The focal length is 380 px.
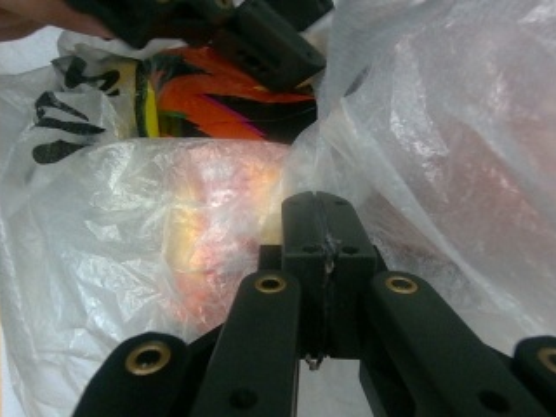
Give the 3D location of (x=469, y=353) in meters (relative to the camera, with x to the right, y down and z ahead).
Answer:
(0.029, 0.022, 0.056)

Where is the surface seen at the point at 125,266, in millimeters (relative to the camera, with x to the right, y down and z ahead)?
(-61, 23, 149)

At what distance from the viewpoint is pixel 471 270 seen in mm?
173

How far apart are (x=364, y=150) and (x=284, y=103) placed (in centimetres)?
4.1

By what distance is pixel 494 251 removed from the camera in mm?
175

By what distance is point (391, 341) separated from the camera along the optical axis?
0.210ft

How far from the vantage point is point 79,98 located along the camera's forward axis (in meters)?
0.18

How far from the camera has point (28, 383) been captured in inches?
5.69

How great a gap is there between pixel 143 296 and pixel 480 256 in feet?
0.49

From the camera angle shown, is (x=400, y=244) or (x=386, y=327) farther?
(x=400, y=244)

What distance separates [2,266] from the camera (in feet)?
0.55

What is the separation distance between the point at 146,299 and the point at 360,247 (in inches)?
3.66

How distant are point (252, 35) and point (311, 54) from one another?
0.078ft

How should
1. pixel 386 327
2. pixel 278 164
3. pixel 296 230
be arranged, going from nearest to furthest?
1. pixel 386 327
2. pixel 296 230
3. pixel 278 164

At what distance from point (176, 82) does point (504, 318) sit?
0.601ft

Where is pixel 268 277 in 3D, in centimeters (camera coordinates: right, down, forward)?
(-0.2, 1.4, 7.7)

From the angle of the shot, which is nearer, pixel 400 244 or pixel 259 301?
pixel 259 301

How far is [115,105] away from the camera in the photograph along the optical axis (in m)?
0.18

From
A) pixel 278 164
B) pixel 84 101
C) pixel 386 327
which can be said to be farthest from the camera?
pixel 84 101

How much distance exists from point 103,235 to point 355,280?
0.386 feet

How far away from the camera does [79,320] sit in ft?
0.48

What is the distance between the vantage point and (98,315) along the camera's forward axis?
0.14m
